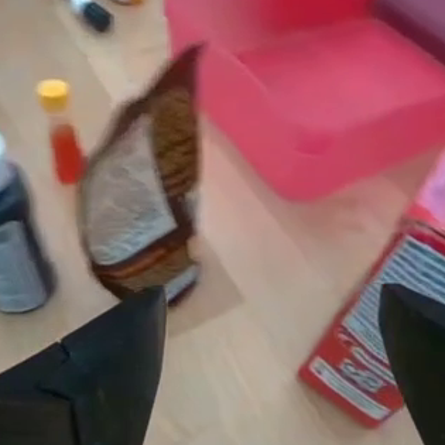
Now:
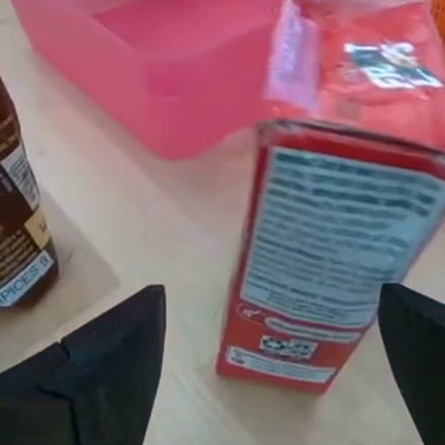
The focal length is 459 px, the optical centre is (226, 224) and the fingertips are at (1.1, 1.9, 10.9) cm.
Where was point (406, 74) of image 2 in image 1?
out of view
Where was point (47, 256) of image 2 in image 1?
[194, 269]
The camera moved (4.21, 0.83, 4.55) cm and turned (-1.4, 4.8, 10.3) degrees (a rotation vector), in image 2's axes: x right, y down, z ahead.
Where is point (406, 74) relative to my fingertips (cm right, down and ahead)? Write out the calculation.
In image 1: out of view, so can't triangulate
Depth by eye ≈ 9.9 cm
Right of the camera = (x - centre x) × depth / focal length = (406 - 226) × 9.9 / 459 = 3.9 cm
Down from the camera = (y - centre y) × depth / focal length = (74 - 224) × 9.9 / 459 = -3.2 cm
From the fingertips = (right, down, depth) - fingertips = (3.9, -3.2, 9.9) - (1.1, 1.9, 10.9) = (2.8, -5.1, -1.0) cm
Between the fingers? no
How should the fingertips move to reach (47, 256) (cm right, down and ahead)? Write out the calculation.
In image 1: (194, 269)
Lens distortion: small
With the camera's turn undone = (194, 269) rotated by (1.4, -4.8, -10.3) degrees = (163, 267)
Disparity in x = 163 - 47 = 116 px
Pixels from centre = 163 - 226 = -63 px
Depth = (focal length × move right - pixels from centre × move ahead) / disparity = (459 × 4.21 - (-63) × 4.55) / 116 = (1932.39 - (-286.65)) / 116 = 2219.04 / 116 = 19.1 cm
Right of the camera = (x - centre x) × depth / focal length = (47 - 226) × 19.1 / 459 = -7.4 cm
Down from the camera = (y - centre y) × depth / focal length = (256 - 224) × 19.1 / 459 = 1.3 cm
From the fingertips = (right, down, depth) - fingertips = (-7.4, 1.3, 19.1) - (1.1, 1.9, 10.9) = (-8.5, -0.6, 8.2) cm
Between the fingers? no
